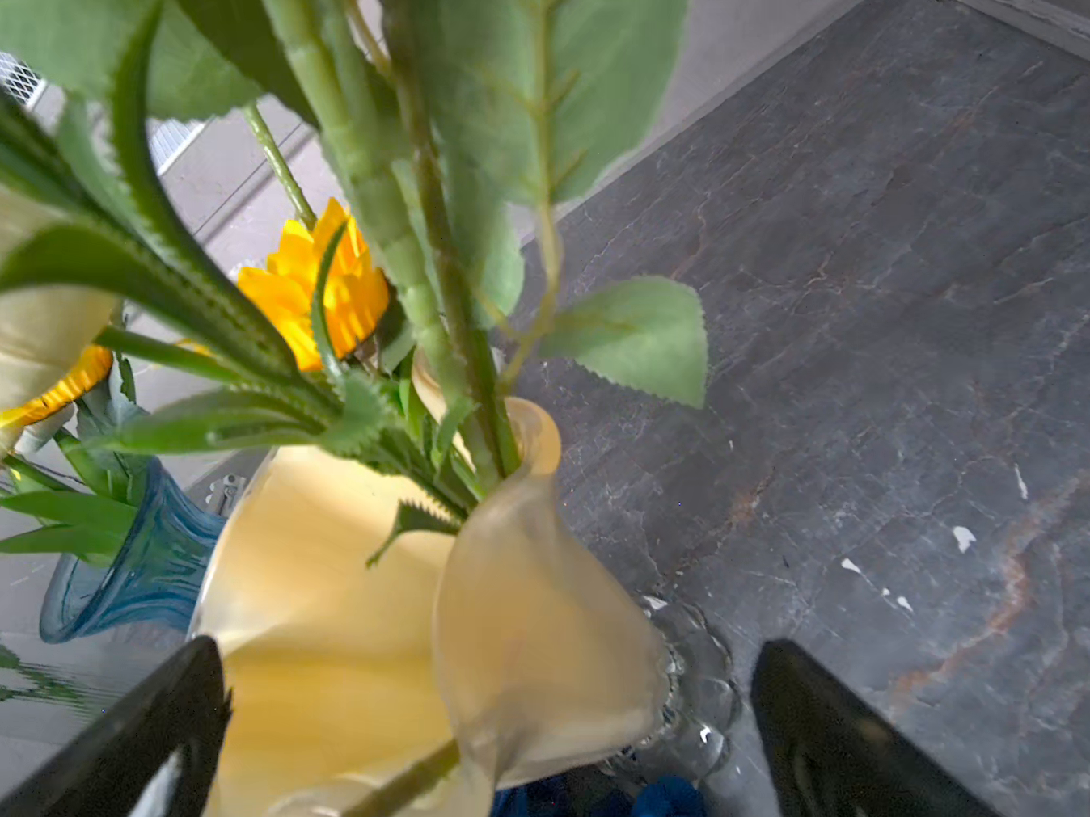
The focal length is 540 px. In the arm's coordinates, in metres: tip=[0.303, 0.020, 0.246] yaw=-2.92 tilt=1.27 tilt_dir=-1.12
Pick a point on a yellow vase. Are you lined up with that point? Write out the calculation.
Yellow vase: at (487, 642)
Spot straight below the gripper: (825, 792)
Gap right in the picture ≈ -0.022 m
Gap up in the picture ≈ 0.011 m
Picture right, in the arm's axes = (cos(yaw), sin(yaw)) = (cos(-2.92), sin(-2.92)) = (-0.976, -0.220)
Picture up, in the arm's axes = (-sin(yaw), cos(yaw)) = (0.220, -0.976)
Move = gap right × picture right + gap up × picture up = -0.022 × (-0.976, -0.220) + 0.011 × (0.220, -0.976) = (0.024, -0.006) m
Target = tip + move = (0.303, 0.020) + (0.024, -0.006) = (0.327, 0.014) m
Length of the move = √(0.024² + (-0.006)²) = 0.025 m
Lined up (within 0.02 m)? 0.025 ≥ 0.02, so no
